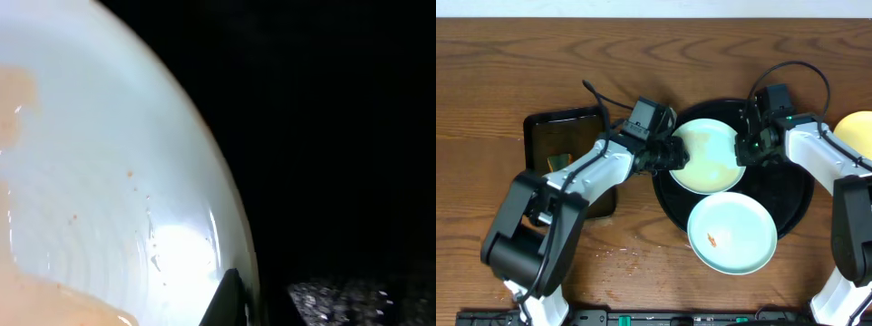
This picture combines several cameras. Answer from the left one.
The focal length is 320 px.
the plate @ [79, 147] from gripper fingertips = 6.7 cm
